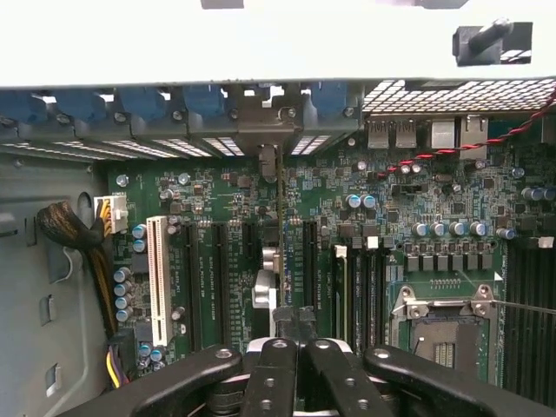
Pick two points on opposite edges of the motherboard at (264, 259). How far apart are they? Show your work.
Physical size ≈ 27.5 cm
Endpoints: (113, 262), (507, 256)
Size in the image = √((507 − 113)² + (262 − 256)²) = 394 px
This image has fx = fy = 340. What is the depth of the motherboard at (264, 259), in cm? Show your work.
Distance from the camera = focal length × physical size / size in the image = 340 × 27.5 / 394 = 23.7 cm
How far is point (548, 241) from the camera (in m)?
0.219
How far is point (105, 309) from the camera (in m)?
0.230
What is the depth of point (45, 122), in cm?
12.0
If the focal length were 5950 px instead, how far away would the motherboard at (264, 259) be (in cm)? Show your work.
Distance from the camera = focal length × physical size / size in the image = 5950 × 27.5 / 394 = 415.3 cm
